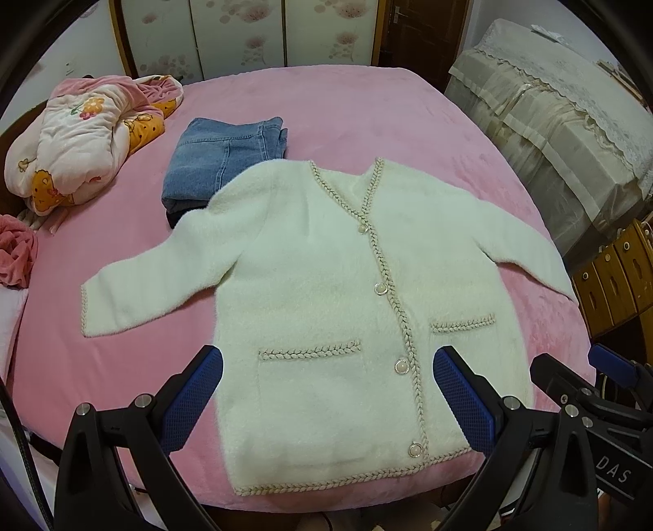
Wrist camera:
- For my depth test, please say which of the pink bed at <367, 119> and the cream fuzzy cardigan at <318, 278> is the farther object.
[A] the pink bed [B] the cream fuzzy cardigan
- A
- At what distance from the camera does the point at <482, 174> appear?
[A] 27.6 cm [B] 58.6 cm
- B
- Give the depth of the point at <212, 342> relative to the camera.
[A] 108.2 cm [B] 36.4 cm [C] 75.2 cm [D] 52.3 cm
- B
- Measure how far the point at <488, 360> and the pink bed at <367, 119> are from each other.
[A] 76.3 cm [B] 48.7 cm
- A
- Between the point at <224, 92> and the cream fuzzy cardigan at <318, 278>, what's the distance?
[A] 225.0 cm [B] 109.6 cm [C] 948.6 cm [D] 462.0 cm
- B
- Give me the depth of the point at <439, 288>.
[A] 41.2 cm [B] 88.9 cm
- A
